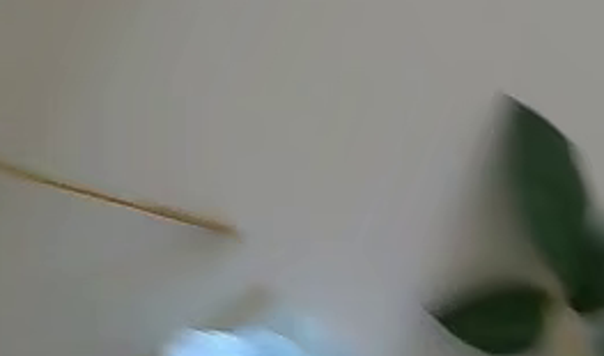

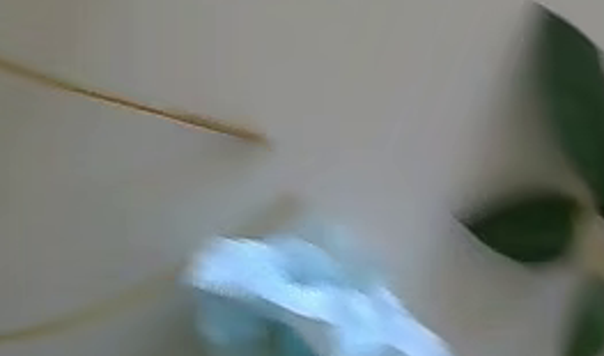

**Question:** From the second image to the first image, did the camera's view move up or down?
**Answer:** up

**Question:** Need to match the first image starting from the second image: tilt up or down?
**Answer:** up

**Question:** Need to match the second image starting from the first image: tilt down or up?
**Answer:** down

